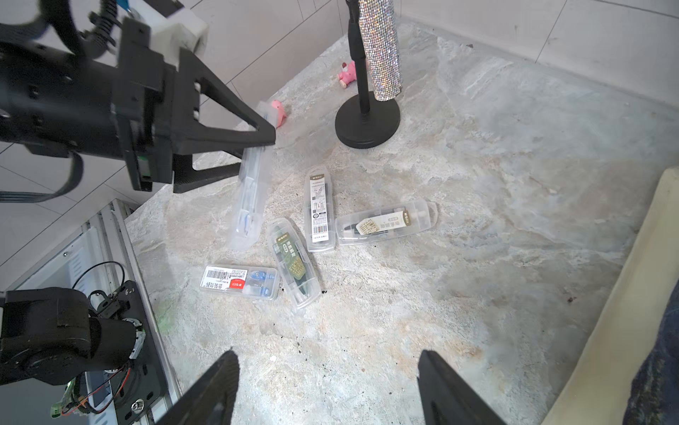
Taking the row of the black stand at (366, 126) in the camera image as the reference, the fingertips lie below it.
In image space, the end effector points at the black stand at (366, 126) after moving up.
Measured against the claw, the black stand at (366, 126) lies right.
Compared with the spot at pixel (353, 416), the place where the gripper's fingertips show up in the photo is higher.
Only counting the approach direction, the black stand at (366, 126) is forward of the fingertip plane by 0.38m.
